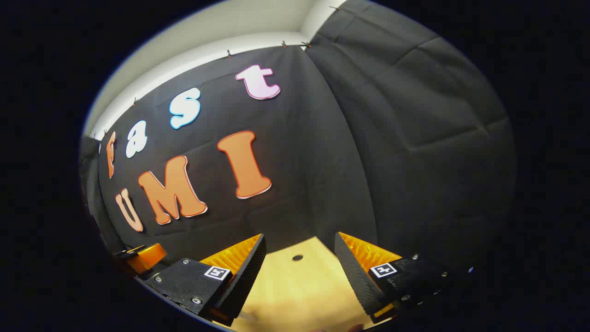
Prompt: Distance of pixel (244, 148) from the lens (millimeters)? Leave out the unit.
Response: 575

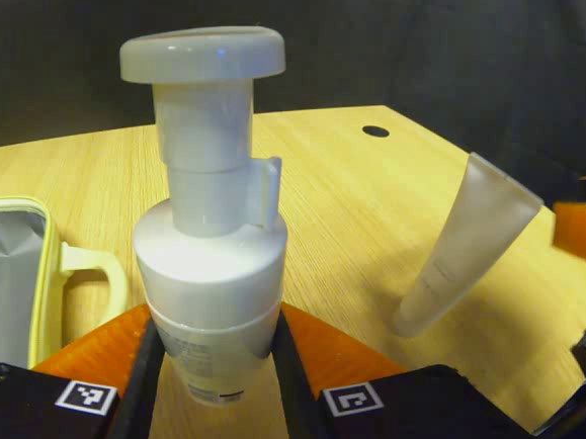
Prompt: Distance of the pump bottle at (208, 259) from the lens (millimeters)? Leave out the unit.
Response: 83

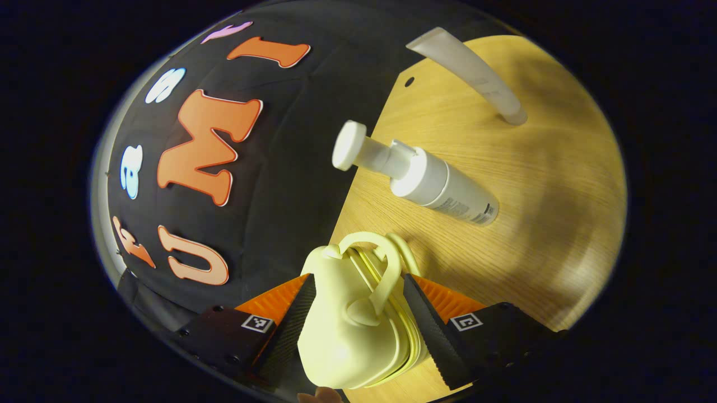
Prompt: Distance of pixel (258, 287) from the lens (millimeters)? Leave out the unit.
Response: 621

